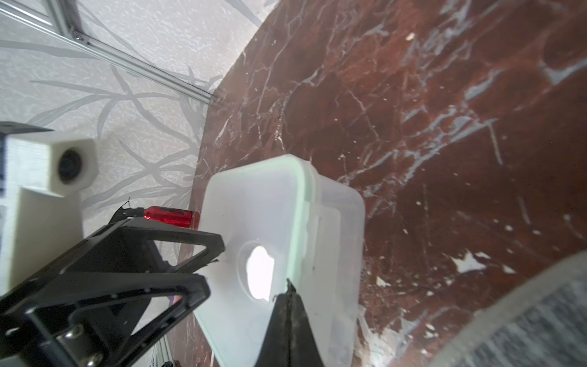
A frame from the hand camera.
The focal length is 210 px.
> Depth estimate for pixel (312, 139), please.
About 23.1 centimetres
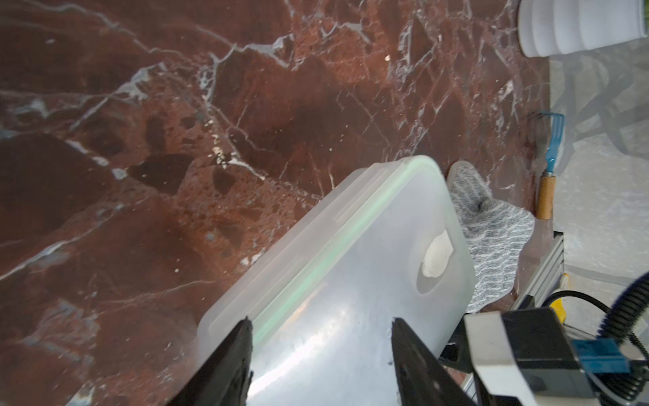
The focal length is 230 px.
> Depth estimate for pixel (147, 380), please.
About 14.3 centimetres
